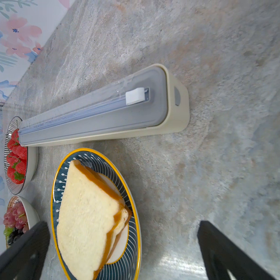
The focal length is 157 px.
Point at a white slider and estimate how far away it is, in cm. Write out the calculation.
Location: (135, 96)
Edge pixels: (125, 98), (145, 93)
Size in the image = sqrt((145 - 125)^2 + (98 - 93)^2) = 21 px
Real size ≈ 2.0 cm
Depth = focal length * real size / size in the image = 157 * 2.0 / 21 = 15.0 cm
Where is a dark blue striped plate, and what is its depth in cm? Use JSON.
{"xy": [131, 252], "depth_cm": 19.2}
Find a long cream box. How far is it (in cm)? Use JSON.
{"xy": [96, 116], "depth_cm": 19.1}
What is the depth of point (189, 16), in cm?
18.3
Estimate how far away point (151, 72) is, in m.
0.140
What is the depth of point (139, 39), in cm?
22.8
